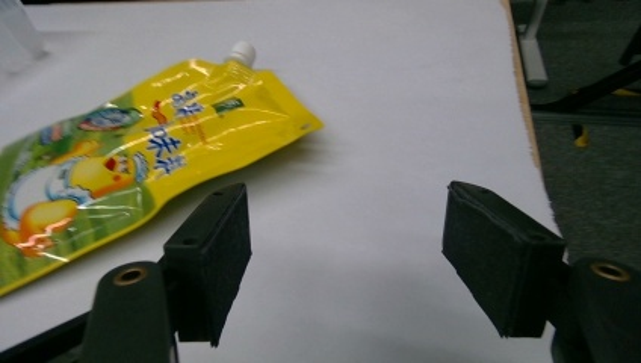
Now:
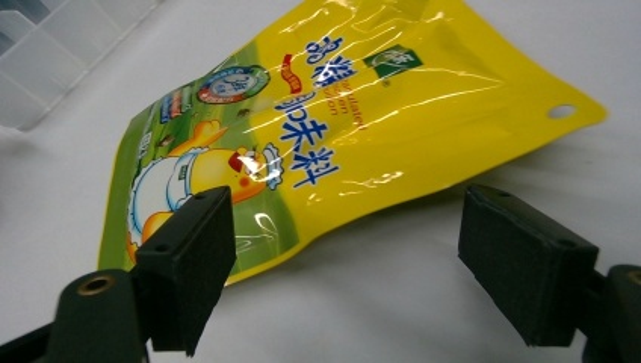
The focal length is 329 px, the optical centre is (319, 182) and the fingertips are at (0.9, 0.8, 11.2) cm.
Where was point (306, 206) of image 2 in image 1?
[162, 189]
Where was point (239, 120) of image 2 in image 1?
[114, 139]
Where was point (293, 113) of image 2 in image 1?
[156, 133]
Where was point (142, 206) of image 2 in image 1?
[20, 201]
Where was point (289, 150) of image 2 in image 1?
[153, 156]
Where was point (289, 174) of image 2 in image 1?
[152, 171]
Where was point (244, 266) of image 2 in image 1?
[112, 231]
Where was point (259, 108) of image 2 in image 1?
[131, 132]
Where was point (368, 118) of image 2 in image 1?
[208, 136]
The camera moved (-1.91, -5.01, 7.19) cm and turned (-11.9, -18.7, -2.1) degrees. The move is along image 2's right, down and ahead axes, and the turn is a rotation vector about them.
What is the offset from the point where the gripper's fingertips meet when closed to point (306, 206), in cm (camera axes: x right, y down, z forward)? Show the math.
Same point in image 1: (162, 189)
Lens distortion: small
With the camera's turn undone = (162, 189) rotated by (11.9, 18.7, 2.1) degrees = (279, 118)
Parallax in y = 118 - 206 = -88 px
Pixels from centre = 118 - 182 = -64 px
Depth = (focal length × move down - pixels from centre × move ahead) / parallax = (329 × (-5.01) - (-64) × 7.19) / (-88) = (-1648.29 - (-460.16)) / (-88) = -1188.13 / (-88) = 13.5 cm
Right of the camera = (x - centre x) × depth / focal length = (306 - 319) × 13.5 / 329 = -0.5 cm
Down from the camera = (y - centre y) × depth / focal length = (206 - 182) × 13.5 / 329 = 1.0 cm
Offset = (right, down, depth) - fingertips = (-0.5, 1.0, 13.5) - (0.9, 0.8, 11.2) = (-1.4, 0.2, 2.3) cm
Between the fingers? no
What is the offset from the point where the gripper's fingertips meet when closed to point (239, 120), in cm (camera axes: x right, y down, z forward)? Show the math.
Same point in image 1: (114, 139)
Lens distortion: small
With the camera's turn undone = (114, 139) rotated by (11.9, 18.7, 2.1) degrees = (239, 72)
Parallax in y = 72 - 120 = -48 px
Pixels from centre = 72 - 182 = -110 px
Depth = (focal length × move down - pixels from centre × move ahead) / parallax = (329 × (-5.01) - (-110) × 7.19) / (-48) = (-1648.29 - (-790.9)) / (-48) = -857.39 / (-48) = 17.9 cm
Right of the camera = (x - centre x) × depth / focal length = (239 - 319) × 17.9 / 329 = -4.4 cm
Down from the camera = (y - centre y) × depth / focal length = (120 - 182) × 17.9 / 329 = -3.4 cm
Offset = (right, down, depth) - fingertips = (-4.4, -3.4, 17.9) - (0.9, 0.8, 11.2) = (-5.3, -4.2, 6.7) cm
Between the fingers? no
